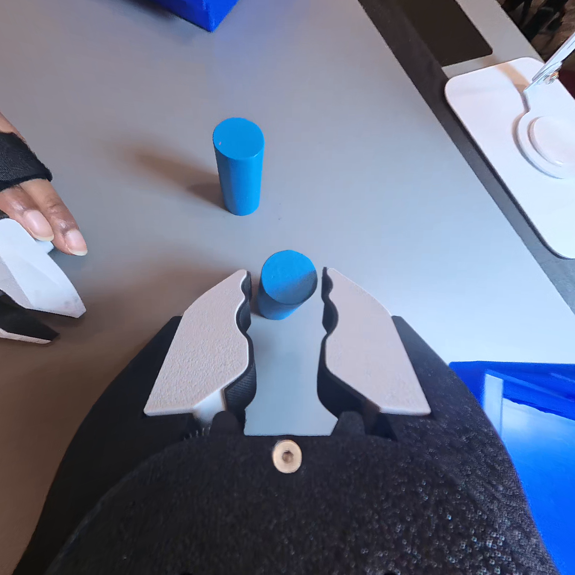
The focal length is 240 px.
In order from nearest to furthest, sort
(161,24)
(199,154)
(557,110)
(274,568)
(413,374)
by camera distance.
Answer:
(274,568) < (413,374) < (199,154) < (161,24) < (557,110)

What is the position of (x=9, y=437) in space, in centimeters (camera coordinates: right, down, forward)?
(-16.0, 8.7, 13.9)

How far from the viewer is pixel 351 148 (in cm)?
22.6

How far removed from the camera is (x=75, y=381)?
0.15m

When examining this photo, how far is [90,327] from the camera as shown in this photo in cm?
15.9

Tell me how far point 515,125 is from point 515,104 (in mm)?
31

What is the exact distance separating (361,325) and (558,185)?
321mm

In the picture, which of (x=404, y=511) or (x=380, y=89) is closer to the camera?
(x=404, y=511)

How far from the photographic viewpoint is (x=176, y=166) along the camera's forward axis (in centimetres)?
19.6

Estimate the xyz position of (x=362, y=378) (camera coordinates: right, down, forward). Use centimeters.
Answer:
(2.2, 2.6, 7.0)

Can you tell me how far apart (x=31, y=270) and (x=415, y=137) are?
31.2cm

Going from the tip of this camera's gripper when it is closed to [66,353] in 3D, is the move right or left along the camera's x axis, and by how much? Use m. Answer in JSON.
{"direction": "left", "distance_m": 0.140}

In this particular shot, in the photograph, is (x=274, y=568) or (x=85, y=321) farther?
(x=85, y=321)

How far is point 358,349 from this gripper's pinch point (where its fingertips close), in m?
0.07

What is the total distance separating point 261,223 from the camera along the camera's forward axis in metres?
0.20

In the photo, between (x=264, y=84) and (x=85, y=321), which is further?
(x=264, y=84)

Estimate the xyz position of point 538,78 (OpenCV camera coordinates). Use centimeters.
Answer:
(26.8, -22.3, 25.8)

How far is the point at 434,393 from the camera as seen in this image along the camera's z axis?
65 mm

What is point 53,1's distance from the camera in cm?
21.4

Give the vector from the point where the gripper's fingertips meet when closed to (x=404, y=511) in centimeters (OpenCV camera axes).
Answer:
(2.1, 4.8, -10.2)

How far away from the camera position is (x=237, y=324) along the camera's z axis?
9.0 centimetres

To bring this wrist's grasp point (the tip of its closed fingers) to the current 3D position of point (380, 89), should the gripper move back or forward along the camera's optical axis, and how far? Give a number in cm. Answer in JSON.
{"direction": "forward", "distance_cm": 10.4}

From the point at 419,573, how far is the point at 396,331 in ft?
0.20

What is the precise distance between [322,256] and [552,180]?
0.26 m

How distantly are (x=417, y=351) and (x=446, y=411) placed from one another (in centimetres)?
2.0

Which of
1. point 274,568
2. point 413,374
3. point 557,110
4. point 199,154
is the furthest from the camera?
point 557,110

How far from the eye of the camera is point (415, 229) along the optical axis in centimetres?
21.5
